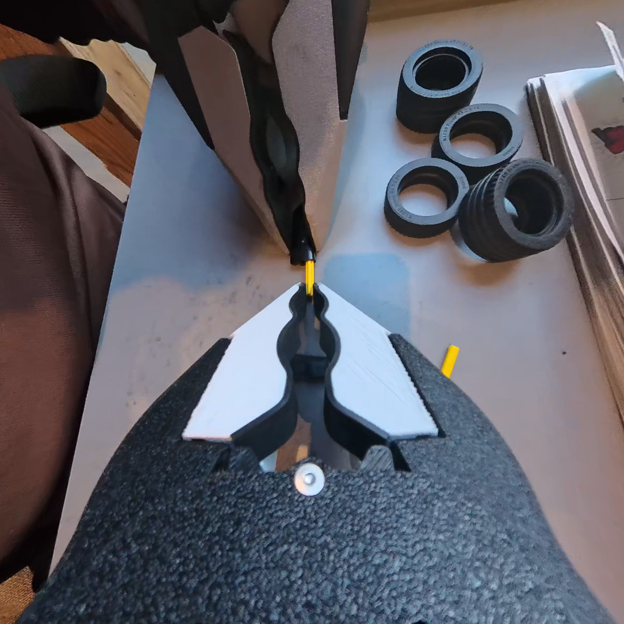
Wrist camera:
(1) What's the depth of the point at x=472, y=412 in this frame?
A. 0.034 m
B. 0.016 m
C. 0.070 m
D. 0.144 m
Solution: C
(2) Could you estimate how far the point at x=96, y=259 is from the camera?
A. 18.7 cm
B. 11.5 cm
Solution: A
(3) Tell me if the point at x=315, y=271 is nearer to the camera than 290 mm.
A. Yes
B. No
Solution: A
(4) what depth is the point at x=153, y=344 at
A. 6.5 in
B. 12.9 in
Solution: A
